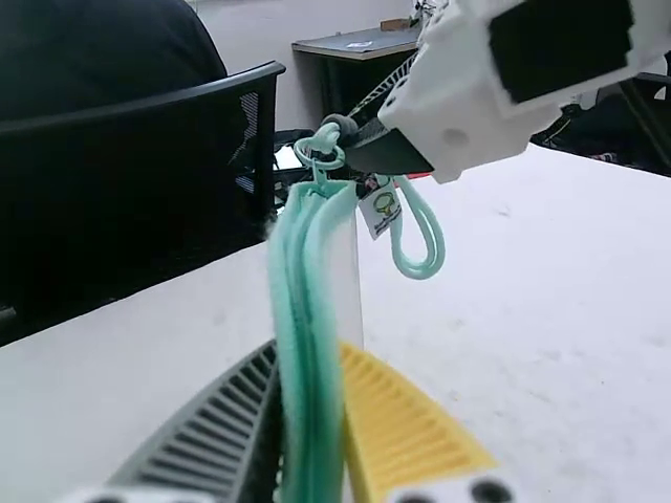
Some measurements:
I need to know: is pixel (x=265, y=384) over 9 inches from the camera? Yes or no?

No

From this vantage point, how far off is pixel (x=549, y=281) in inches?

17.0 inches

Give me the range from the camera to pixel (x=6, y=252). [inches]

24.4 inches

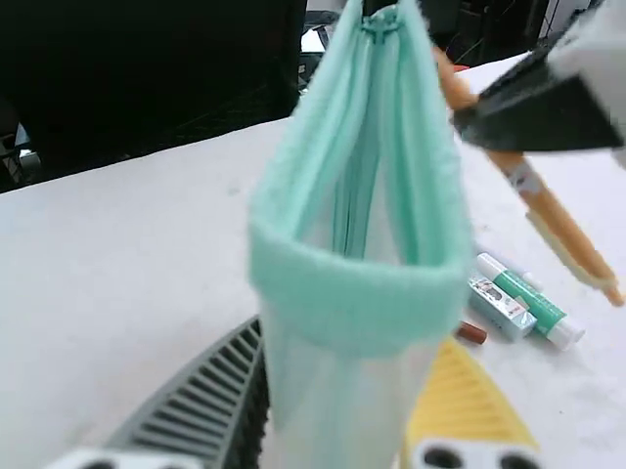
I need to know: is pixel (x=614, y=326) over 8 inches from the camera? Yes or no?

Yes

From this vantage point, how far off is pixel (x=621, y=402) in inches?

9.5 inches

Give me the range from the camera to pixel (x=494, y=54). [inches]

80.8 inches

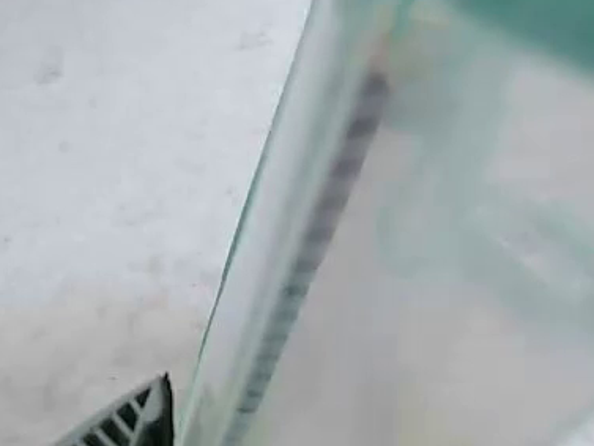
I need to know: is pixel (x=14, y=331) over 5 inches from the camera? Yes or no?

Yes

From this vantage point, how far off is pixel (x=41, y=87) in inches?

13.6 inches

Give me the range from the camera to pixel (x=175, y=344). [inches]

9.4 inches

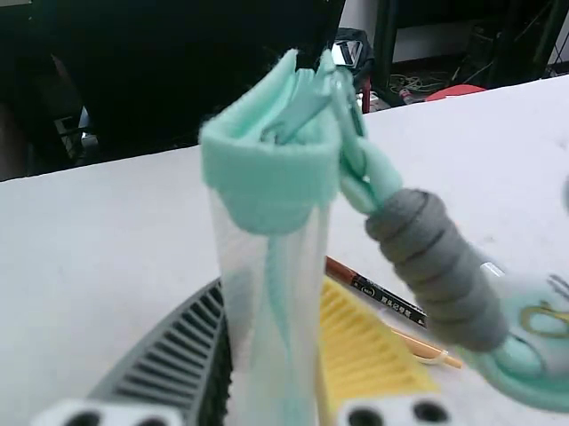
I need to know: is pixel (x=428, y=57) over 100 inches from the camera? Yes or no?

No

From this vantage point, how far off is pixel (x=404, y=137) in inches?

18.7 inches

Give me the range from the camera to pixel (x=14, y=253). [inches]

14.4 inches

